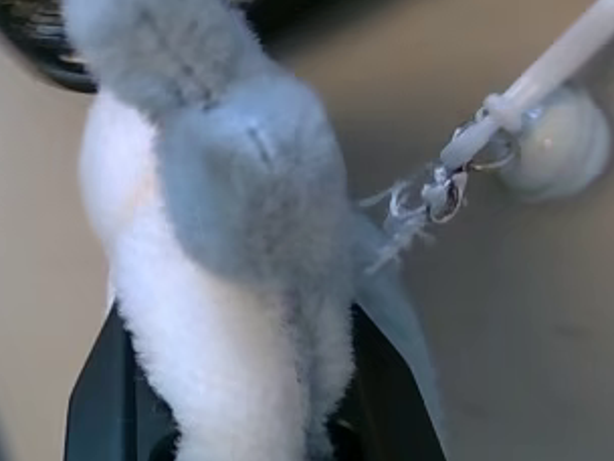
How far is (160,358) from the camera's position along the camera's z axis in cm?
8.7

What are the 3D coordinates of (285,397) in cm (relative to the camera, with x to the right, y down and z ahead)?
(-0.2, 1.8, 8.5)

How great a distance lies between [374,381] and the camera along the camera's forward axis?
0.315 feet

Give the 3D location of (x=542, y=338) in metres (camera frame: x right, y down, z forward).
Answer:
(0.051, 0.024, 0.183)

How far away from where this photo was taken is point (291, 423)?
86 millimetres

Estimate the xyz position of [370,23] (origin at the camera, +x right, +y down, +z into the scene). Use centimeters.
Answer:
(1.4, -4.8, 18.4)

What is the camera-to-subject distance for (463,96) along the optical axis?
179mm

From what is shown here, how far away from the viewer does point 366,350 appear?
0.100m

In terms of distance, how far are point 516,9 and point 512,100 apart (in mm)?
20

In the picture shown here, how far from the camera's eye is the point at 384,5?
0.183 metres

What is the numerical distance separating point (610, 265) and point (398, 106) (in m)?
0.057

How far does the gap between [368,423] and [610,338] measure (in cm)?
10.4

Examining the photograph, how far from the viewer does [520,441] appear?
0.618ft

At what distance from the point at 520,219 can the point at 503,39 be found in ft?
0.128

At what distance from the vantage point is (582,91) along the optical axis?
6.72 inches

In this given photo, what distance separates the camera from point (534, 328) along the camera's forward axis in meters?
0.183
